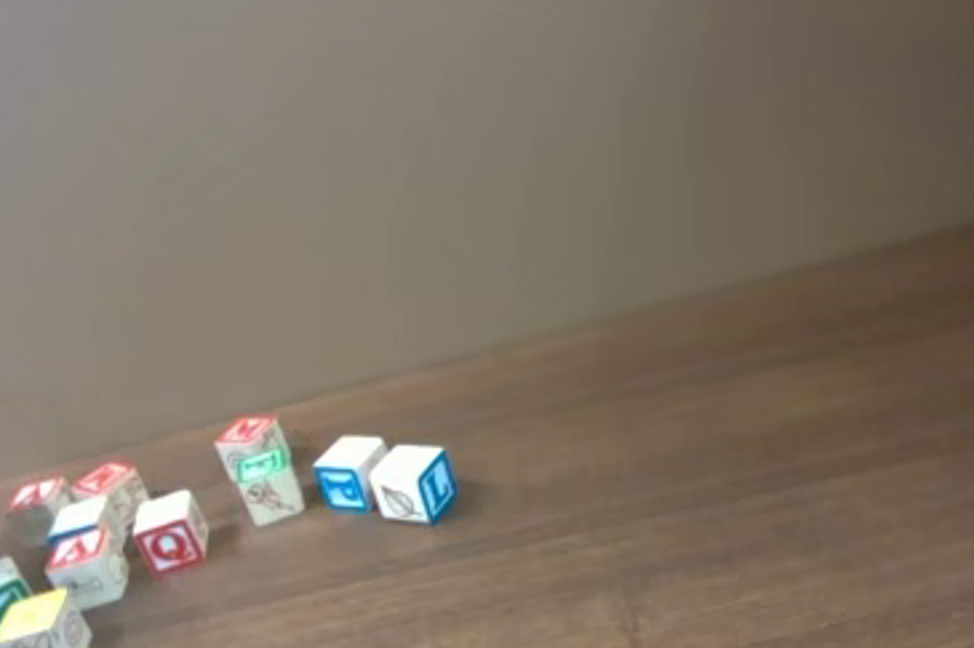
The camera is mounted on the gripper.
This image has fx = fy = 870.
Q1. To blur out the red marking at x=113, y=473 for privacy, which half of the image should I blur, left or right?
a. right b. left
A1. b

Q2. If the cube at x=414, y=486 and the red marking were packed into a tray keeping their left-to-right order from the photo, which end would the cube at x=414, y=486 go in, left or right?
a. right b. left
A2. a

